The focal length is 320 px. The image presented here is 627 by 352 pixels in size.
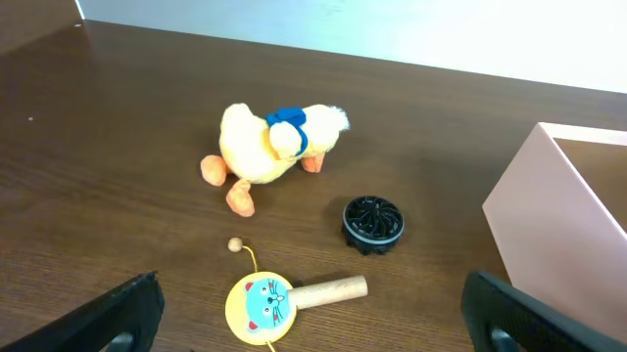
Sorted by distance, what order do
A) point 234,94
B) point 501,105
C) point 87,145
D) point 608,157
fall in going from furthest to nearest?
1. point 501,105
2. point 234,94
3. point 87,145
4. point 608,157

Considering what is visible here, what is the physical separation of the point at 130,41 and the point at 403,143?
0.505 metres

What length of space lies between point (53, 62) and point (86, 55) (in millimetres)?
46

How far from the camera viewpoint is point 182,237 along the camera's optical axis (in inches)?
10.60

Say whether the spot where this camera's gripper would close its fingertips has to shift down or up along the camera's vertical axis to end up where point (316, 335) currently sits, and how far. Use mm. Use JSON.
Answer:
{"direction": "down", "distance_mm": 76}

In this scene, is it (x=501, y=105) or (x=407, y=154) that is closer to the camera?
(x=407, y=154)

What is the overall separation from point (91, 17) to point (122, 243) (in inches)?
23.03

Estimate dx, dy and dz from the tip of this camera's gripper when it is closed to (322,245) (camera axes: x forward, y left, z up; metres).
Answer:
(0.179, -0.008, -0.026)

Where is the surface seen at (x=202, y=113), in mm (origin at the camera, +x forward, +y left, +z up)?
(408, 144, 81)

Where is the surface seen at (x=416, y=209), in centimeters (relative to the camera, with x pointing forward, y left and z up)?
(31.3, -10.0, -3.3)

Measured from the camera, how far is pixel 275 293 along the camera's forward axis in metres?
0.225

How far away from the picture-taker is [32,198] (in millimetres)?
287

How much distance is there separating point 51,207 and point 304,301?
9.55 inches

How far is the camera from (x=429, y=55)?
1.847ft

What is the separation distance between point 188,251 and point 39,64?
44.1 centimetres

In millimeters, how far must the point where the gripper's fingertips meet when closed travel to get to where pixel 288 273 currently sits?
164

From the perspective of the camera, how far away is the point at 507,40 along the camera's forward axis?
526 millimetres

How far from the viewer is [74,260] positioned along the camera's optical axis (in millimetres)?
246

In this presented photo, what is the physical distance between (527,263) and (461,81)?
14.95 inches

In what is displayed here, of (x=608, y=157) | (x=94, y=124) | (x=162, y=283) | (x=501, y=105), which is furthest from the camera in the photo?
(x=501, y=105)

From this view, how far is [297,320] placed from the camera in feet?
0.739

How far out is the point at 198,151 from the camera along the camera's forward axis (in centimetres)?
35.3

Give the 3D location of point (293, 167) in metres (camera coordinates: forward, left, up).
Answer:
(0.344, 0.023, 0.010)

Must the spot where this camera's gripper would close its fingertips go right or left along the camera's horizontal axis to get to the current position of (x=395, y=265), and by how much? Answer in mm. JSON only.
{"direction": "right", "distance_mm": 68}

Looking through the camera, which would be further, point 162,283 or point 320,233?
point 320,233

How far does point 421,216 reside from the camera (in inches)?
12.08

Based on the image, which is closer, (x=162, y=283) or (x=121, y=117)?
(x=162, y=283)
